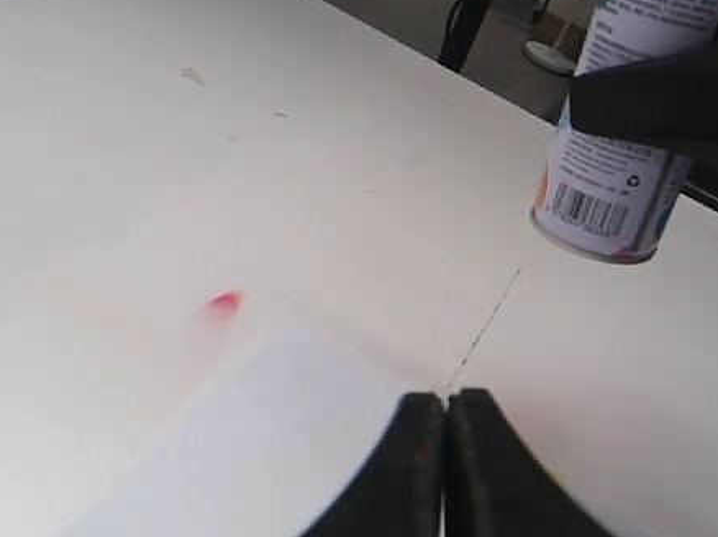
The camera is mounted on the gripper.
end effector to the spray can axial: 17 centimeters
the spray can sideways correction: right by 5 centimeters
